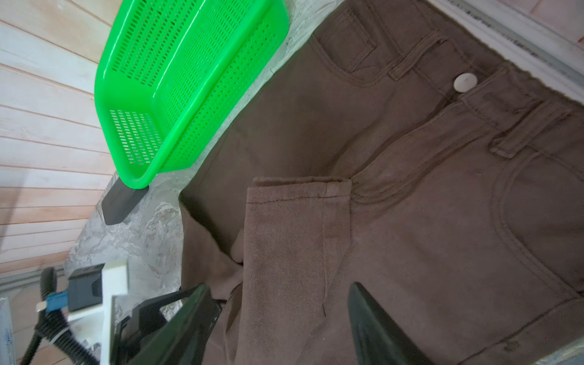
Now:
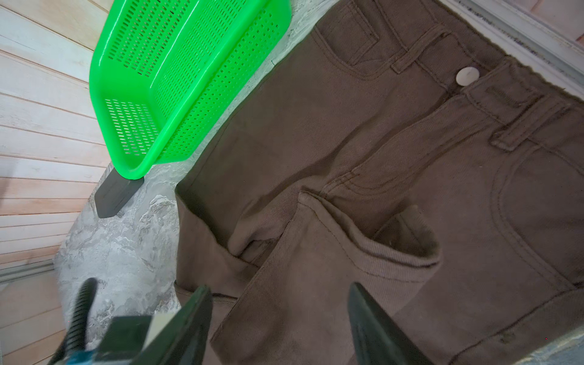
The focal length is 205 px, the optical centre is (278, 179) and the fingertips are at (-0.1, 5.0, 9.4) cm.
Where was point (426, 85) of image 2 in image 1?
[423, 92]
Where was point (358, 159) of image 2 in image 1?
[357, 167]
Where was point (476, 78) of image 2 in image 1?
[474, 84]
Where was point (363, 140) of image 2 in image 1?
[362, 147]
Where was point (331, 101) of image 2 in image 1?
[329, 108]
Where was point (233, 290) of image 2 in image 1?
[236, 296]
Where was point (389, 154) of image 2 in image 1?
[387, 162]
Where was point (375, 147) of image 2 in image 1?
[374, 155]
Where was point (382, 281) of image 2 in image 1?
[382, 287]
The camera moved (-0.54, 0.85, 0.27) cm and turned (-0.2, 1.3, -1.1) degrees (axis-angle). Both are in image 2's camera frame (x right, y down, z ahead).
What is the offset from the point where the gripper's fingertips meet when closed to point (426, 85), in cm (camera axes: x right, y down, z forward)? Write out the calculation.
In image 1: (423, 92)
Lens distortion: small
Without the rotation = (423, 92) rotated by (0.2, -1.3, 1.1) degrees = (418, 95)
Disparity in y = 95 - 85 = 10 px
Pixels from centre = 95 - 179 = -84 px
Depth = (focal length * move down - pixels from centre * move ahead) / disparity = (205 * 0.85 - (-84) * 0.27) / 10 = (174.25 - (-22.68)) / 10 = 196.93 / 10 = 19.7 cm
Right of the camera ~ 14.3 cm
Down from the camera ~ -8.5 cm
From the fingertips = (right, down, depth) - fingertips = (14.3, -8.5, 19.7) - (-0.1, 5.0, 9.4) = (14.4, -13.5, 10.3) cm
Between the fingers? no
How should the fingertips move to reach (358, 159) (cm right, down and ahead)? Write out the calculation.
In image 1: (357, 167)
Lens distortion: small
Without the rotation = (357, 167) rotated by (0.2, -1.3, 1.1) degrees = (352, 168)
Disparity in y = 168 - 159 = 9 px, too small to triangulate
Depth ~ 22.1 cm
Right of the camera ~ 8.6 cm
Down from the camera ~ -2.0 cm
From the fingertips = (right, down, depth) - fingertips = (8.6, -2.0, 22.1) - (-0.1, 5.0, 9.4) = (8.7, -7.0, 12.7) cm
Between the fingers? no
